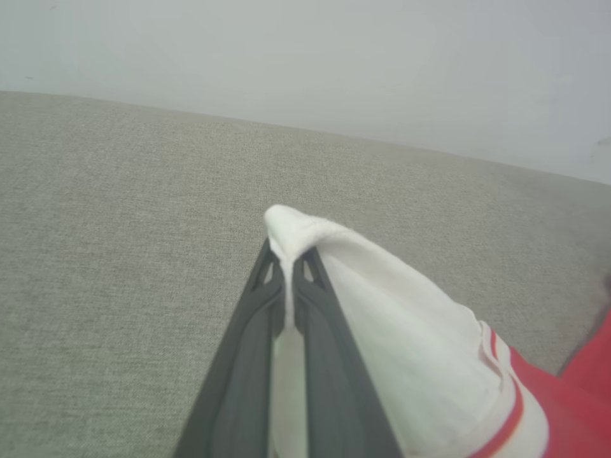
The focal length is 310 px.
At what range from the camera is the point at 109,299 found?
169 mm

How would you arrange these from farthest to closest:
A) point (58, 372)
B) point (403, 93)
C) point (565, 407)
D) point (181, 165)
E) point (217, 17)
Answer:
point (403, 93), point (217, 17), point (181, 165), point (565, 407), point (58, 372)

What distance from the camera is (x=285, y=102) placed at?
1.767 feet

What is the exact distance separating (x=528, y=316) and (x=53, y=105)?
19.23 inches

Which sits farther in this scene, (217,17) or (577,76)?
(577,76)

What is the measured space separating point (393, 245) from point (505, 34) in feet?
1.583

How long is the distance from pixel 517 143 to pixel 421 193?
47.6 cm

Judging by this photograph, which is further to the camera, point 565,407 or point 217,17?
point 217,17

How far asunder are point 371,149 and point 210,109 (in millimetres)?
315

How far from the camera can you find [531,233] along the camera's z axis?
12.04 inches

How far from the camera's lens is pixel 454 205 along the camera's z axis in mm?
312

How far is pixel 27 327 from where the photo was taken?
150mm

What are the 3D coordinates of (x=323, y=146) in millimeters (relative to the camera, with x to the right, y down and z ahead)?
(21, -96, 356)

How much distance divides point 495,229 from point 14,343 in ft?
1.177

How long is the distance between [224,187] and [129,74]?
0.385m

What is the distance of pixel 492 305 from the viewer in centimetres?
22.6

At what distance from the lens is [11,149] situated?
0.805 feet

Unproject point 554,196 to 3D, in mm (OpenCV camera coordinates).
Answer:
(309, -40, 381)

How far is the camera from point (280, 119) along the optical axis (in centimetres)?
55.9

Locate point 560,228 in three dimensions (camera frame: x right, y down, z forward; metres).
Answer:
(0.270, 0.000, 0.325)

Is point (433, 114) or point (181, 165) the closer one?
point (181, 165)

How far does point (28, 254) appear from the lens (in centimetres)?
17.8

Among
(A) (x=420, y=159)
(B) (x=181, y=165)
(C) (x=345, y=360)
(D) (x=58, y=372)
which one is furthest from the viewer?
(A) (x=420, y=159)
